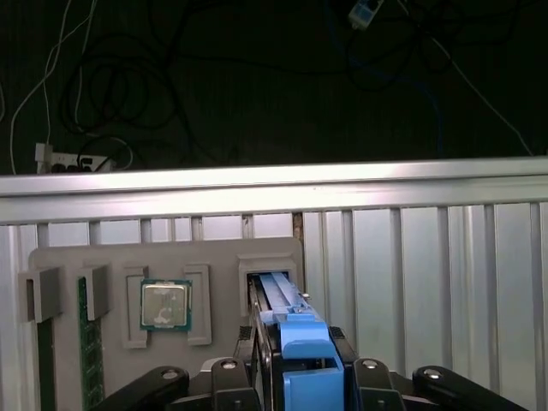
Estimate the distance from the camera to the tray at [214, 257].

0.259 m.

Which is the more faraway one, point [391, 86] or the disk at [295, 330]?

Point [391, 86].

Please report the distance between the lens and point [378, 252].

0.273 m.

